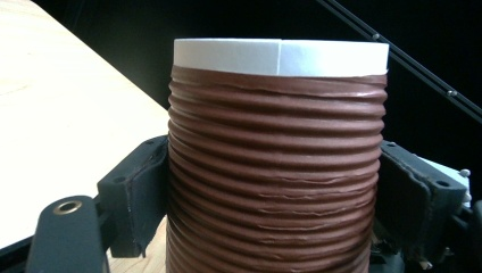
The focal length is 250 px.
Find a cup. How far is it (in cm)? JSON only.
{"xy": [277, 165], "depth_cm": 5.6}
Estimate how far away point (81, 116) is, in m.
0.288
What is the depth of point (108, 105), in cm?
33.6
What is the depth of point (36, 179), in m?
0.201
